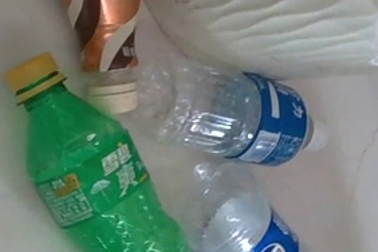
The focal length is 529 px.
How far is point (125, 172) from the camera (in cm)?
30.2
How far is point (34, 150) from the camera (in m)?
0.299
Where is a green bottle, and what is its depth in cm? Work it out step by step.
Pixel: (94, 197)
Opposite edges: (47, 208), (139, 158)
Size in the image = √((139 - 47)² + (208 - 158)²) = 105 px
Actual size ≈ 5.8 cm
Distance = focal length × actual size / size in the image = 529 × 5.8 / 105 = 29.2 cm
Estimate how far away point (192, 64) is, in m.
0.363
